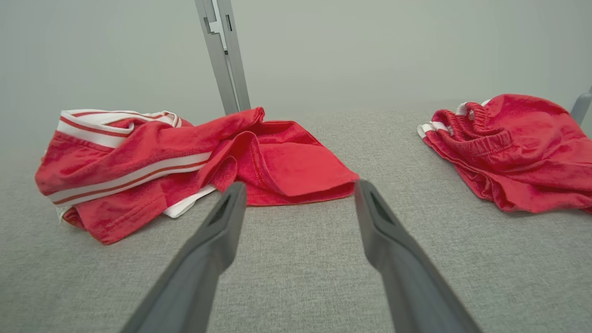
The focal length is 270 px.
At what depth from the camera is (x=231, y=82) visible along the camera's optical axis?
718 mm

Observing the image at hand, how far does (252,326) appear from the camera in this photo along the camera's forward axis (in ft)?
0.58

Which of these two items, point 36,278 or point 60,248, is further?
point 60,248

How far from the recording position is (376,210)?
9.0 cm

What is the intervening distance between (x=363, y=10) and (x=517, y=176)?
1.773ft

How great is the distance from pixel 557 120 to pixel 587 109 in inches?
27.69

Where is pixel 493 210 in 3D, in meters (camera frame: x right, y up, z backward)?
(0.175, -0.039, -0.239)

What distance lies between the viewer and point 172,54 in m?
0.67

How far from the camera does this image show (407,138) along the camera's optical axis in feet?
1.14

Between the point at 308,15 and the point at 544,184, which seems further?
the point at 308,15

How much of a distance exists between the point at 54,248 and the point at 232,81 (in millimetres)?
571

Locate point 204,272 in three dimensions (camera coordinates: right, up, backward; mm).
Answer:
(-24, -28, -70)

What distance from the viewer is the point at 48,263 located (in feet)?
0.73

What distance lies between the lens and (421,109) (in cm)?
43.1

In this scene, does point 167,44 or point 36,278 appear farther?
point 167,44

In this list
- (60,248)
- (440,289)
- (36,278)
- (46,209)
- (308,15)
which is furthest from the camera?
(308,15)

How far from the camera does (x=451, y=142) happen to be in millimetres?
289

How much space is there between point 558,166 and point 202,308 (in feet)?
1.00

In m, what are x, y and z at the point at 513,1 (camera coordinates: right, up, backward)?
(0.518, 0.393, -0.629)

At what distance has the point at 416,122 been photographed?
38.8 cm

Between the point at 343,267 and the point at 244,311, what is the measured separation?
78mm

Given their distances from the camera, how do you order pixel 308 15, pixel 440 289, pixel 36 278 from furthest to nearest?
pixel 308 15 → pixel 36 278 → pixel 440 289

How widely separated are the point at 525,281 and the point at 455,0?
67.7 centimetres
